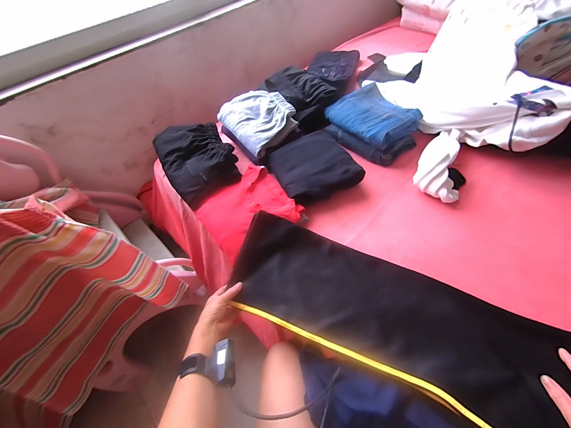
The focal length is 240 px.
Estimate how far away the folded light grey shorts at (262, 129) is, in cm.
75.7
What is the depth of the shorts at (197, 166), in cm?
69.9
